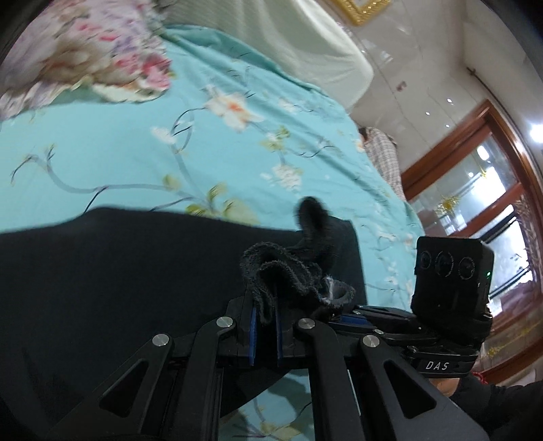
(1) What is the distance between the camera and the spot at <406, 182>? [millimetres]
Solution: 1696 mm
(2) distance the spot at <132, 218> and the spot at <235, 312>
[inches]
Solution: 4 in
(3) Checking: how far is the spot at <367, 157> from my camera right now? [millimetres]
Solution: 681 mm
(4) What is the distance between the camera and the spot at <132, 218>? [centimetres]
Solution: 13 cm
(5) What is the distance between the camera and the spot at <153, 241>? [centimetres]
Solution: 14 cm
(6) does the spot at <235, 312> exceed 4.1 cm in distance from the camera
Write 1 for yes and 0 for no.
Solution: 1
